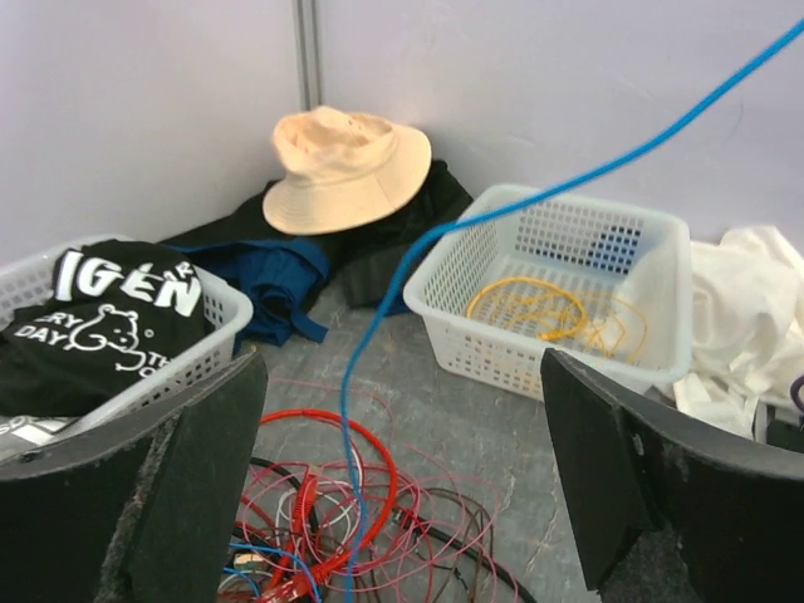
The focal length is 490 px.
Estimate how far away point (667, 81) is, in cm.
57.4
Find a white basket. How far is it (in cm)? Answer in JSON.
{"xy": [573, 241], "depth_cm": 70.1}
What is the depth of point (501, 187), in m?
0.705
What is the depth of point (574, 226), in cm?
69.3
